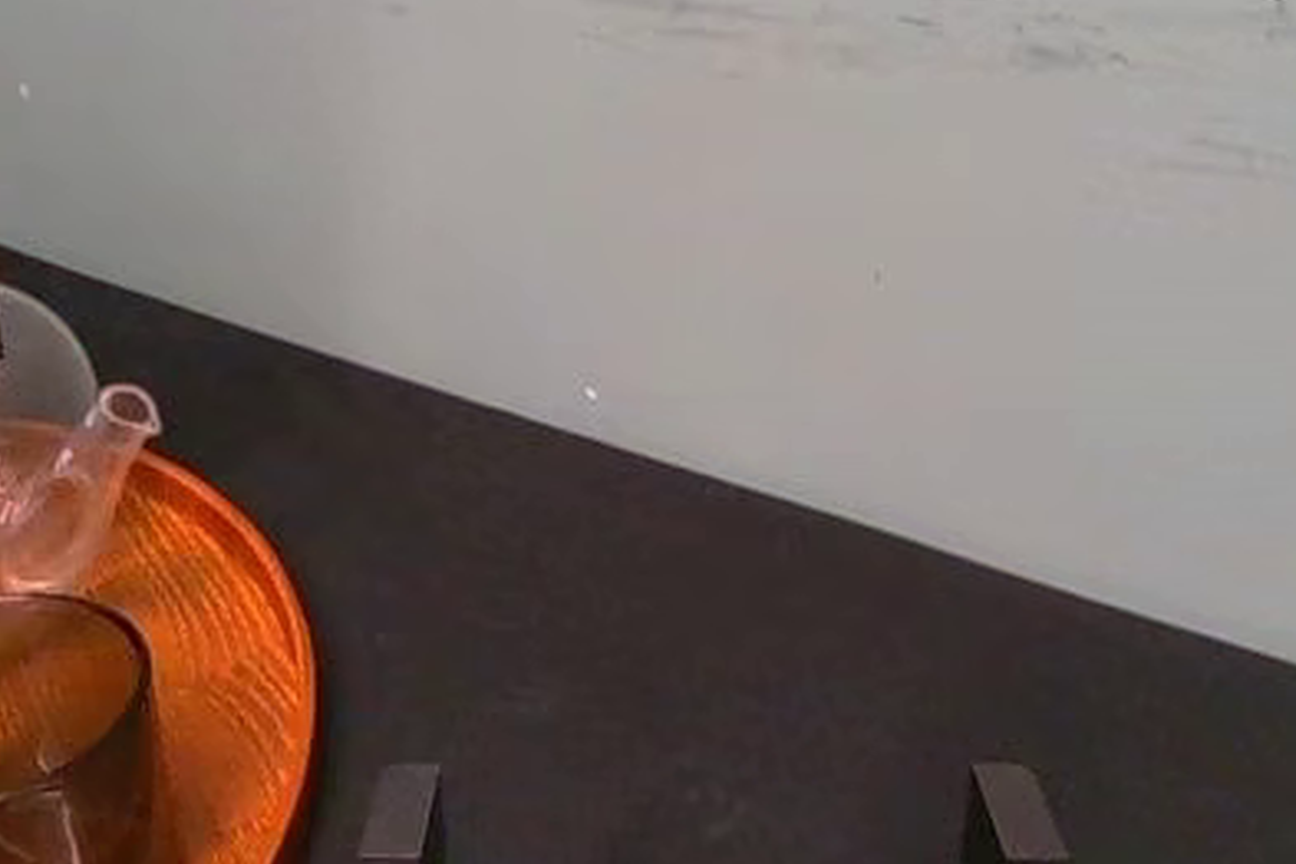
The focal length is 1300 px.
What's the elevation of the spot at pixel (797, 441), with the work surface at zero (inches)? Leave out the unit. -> 0.8
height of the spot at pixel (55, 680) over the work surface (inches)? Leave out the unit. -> 1.7
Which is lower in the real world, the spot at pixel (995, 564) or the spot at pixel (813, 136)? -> spot at pixel (995, 564)
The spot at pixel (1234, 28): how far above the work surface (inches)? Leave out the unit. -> 7.1
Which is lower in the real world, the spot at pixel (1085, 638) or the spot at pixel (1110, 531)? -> spot at pixel (1085, 638)
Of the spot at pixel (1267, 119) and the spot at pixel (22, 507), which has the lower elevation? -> spot at pixel (22, 507)
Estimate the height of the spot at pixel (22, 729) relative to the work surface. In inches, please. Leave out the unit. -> 1.2
